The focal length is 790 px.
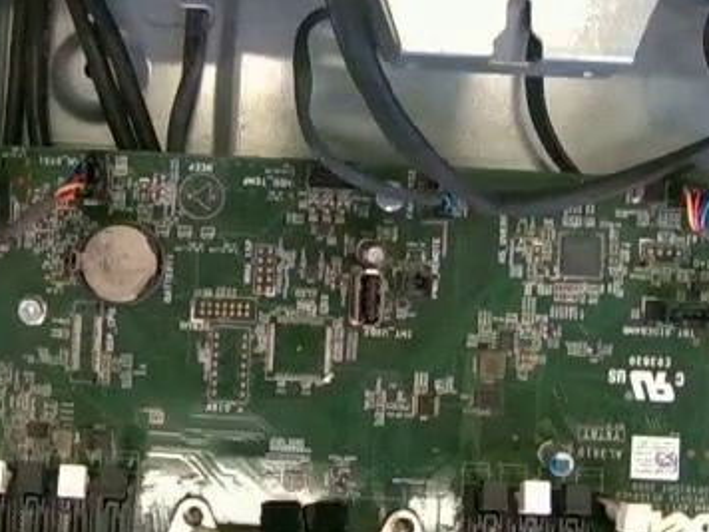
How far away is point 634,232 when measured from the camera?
0.221 metres

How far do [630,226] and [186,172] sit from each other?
12.0 cm

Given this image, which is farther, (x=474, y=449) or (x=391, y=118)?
(x=474, y=449)

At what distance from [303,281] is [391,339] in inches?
1.10

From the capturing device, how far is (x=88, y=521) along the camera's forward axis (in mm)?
205

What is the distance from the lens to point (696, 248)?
223 millimetres

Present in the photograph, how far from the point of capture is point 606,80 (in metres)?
0.233

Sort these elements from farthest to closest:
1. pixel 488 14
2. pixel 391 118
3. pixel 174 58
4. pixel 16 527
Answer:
1. pixel 174 58
2. pixel 16 527
3. pixel 391 118
4. pixel 488 14

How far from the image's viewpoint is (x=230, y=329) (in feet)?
0.690

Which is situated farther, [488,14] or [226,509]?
[226,509]

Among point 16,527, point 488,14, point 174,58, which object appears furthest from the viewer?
point 174,58

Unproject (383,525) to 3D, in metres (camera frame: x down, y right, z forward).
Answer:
(0.068, 0.007, 0.214)

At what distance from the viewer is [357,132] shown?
22.5cm

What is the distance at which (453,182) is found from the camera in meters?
0.181

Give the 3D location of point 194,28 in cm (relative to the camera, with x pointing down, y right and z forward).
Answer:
(-6.8, -4.6, 22.1)

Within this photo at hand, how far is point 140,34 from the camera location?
222 millimetres

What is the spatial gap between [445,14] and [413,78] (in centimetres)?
9.7

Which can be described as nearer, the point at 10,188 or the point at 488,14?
the point at 488,14

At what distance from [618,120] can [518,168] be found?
32 mm

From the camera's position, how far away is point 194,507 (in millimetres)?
210

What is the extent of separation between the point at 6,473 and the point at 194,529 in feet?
0.166

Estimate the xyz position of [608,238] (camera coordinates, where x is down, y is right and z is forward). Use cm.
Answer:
(-0.8, 6.7, 22.1)

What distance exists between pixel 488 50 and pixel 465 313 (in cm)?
9.7
